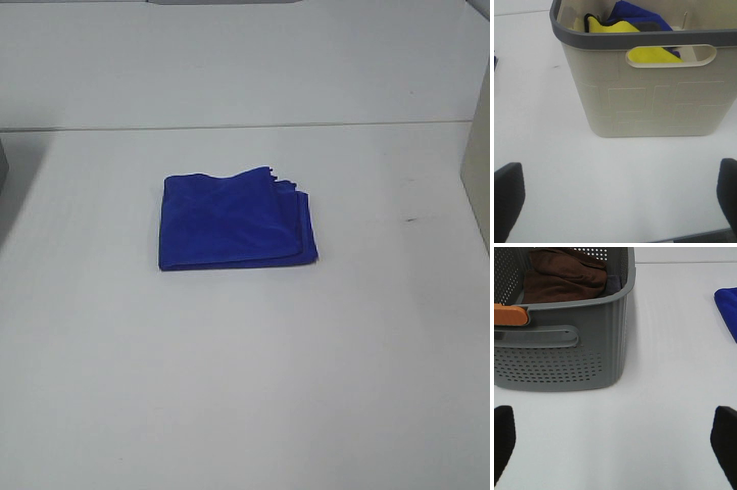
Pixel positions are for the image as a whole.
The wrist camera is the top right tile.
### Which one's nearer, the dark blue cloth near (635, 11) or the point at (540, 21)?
the dark blue cloth near (635, 11)

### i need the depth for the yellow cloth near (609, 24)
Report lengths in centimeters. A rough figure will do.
51 centimeters

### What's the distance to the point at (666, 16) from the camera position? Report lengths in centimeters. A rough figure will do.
60 centimeters

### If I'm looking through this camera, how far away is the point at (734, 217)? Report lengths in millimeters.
108 millimeters

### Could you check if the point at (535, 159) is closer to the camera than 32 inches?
yes

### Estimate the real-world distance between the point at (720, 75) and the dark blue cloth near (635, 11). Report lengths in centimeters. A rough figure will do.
34 centimeters

